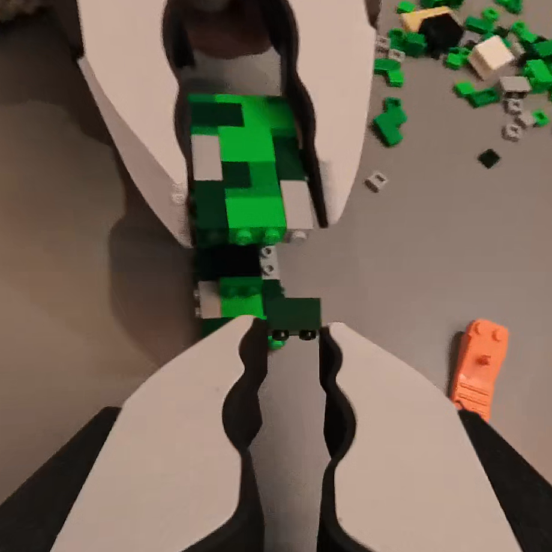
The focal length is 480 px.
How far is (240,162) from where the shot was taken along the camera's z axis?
0.150 m

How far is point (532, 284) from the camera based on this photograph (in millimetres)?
223

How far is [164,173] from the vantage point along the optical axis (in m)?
0.145

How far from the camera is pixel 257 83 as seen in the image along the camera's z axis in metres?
0.265

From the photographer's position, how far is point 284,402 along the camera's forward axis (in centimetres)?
17.8

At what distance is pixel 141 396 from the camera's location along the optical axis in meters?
0.095
